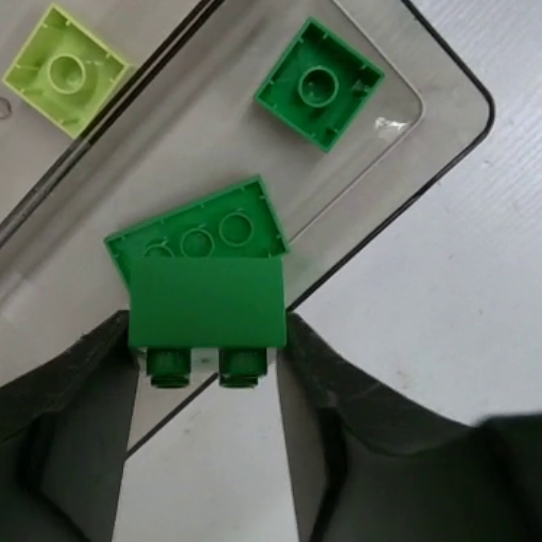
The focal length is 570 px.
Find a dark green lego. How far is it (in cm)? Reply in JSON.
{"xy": [205, 305], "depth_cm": 11.4}
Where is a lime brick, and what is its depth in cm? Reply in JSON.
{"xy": [67, 68], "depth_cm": 19.0}
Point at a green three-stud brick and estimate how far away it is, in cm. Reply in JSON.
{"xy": [199, 229], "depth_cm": 20.6}
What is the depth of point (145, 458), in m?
0.257
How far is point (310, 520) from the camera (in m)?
0.098
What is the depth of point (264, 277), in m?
0.115
